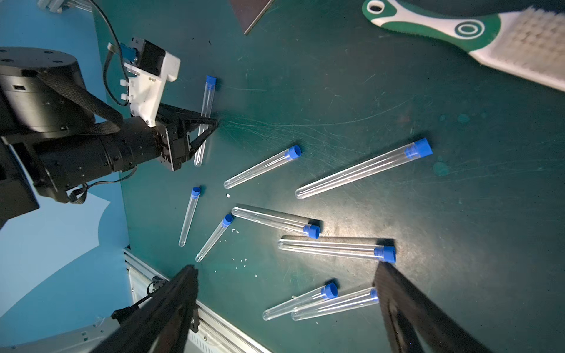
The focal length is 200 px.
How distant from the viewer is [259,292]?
0.353 m

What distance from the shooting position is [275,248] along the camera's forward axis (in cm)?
31.8

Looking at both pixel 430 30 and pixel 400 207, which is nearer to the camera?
pixel 430 30

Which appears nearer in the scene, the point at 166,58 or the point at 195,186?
the point at 166,58

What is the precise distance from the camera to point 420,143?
0.616 ft

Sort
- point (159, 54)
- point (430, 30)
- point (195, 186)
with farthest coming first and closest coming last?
1. point (195, 186)
2. point (159, 54)
3. point (430, 30)

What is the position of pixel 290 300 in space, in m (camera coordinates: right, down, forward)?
(0.012, 0.201, 0.313)

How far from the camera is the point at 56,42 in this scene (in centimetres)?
50.3

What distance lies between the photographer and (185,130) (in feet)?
0.894

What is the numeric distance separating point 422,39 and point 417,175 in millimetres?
121

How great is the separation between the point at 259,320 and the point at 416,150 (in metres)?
0.371

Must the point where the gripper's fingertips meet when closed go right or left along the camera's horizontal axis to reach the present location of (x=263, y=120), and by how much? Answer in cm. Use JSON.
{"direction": "left", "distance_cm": 3.5}

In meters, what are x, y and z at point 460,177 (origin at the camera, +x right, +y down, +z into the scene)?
(0.165, 0.012, 0.184)

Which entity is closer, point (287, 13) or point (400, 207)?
point (400, 207)

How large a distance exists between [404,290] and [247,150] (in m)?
0.272

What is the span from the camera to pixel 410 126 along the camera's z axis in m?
0.199

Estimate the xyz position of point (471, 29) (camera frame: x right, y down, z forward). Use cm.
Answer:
(15.0, -10.0, 15.6)

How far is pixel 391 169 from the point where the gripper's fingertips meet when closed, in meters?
0.169

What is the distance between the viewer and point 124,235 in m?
0.677

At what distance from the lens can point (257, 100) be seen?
295 millimetres

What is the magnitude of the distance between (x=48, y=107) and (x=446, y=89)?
35.9cm

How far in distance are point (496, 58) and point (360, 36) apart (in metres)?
0.115

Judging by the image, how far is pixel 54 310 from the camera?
570 millimetres

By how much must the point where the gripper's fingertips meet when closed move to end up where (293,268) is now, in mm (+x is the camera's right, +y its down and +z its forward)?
(10, 98, 210)

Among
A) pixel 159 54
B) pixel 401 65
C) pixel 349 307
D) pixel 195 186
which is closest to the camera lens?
pixel 401 65

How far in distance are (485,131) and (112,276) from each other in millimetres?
980

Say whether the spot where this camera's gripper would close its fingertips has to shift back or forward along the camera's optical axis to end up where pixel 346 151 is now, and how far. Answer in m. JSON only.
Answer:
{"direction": "forward", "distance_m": 0.142}
